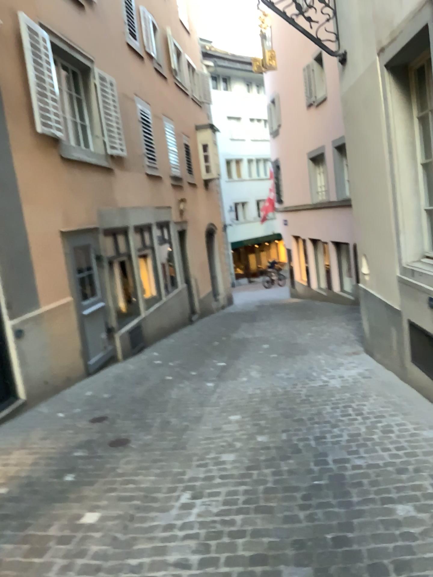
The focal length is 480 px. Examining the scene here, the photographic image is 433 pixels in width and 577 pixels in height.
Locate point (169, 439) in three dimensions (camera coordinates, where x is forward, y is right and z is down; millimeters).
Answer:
(3867, -372, 1263)

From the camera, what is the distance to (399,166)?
4.22 meters

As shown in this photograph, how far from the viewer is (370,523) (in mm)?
2305

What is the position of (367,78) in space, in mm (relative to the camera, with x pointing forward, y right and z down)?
(4422, 1396, -1867)

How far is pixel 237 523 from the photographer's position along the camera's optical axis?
246 centimetres

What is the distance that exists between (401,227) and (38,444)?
3.64 metres

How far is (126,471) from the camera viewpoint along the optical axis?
3.32 metres

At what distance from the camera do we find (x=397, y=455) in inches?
119

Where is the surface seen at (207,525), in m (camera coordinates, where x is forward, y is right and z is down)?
(2.48, -0.04, 1.25)

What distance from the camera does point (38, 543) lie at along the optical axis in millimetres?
2512

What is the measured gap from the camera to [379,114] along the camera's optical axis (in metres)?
4.27

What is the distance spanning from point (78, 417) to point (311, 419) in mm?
2250

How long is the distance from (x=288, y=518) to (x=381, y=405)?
1.85 m

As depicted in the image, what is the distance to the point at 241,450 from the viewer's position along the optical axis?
3.43 metres

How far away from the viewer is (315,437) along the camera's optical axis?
350 centimetres

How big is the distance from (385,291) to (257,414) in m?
1.76

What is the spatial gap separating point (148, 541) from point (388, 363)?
332cm
